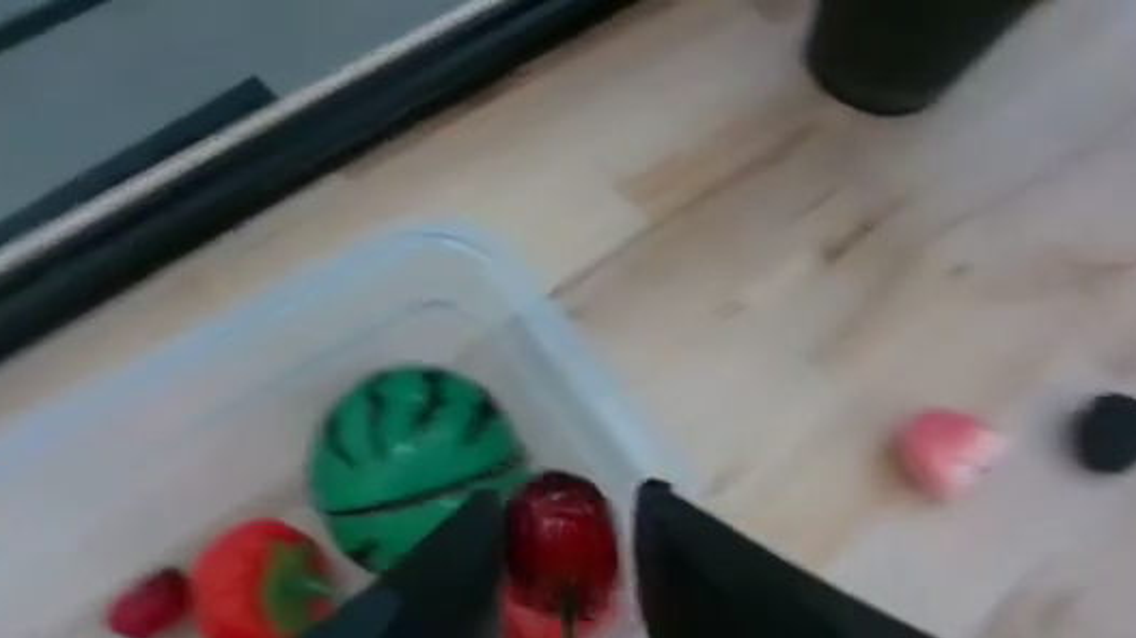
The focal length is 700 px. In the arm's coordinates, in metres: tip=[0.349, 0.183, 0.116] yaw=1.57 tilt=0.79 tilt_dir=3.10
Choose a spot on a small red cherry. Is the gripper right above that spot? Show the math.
Small red cherry: pixel (561, 539)
Spot straight below the gripper: (562, 516)
Offset right in the image ≈ -0.001 m
Offset up in the image ≈ -0.006 m
Image right, in the arm's axes = (cos(yaw), sin(yaw)) = (cos(1.57), sin(1.57)) = (0.001, 1.000)
Image up, in the arm's axes = (-sin(yaw), cos(yaw)) = (-1.000, 0.001)
Move = offset right * image right + offset up * image up = -0.001 * (0.001, 1.000) + (-0.006) * (-1.000, 0.001) = (0.006, -0.001) m
Target = tip + move = (0.349, 0.183) + (0.006, -0.001) = (0.355, 0.182) m
Distance to move = sqrt(0.006^2 + (-0.001)^2) = 0.006 m
Lined up (within 0.02 m)? 0.006 < 0.02, so yes
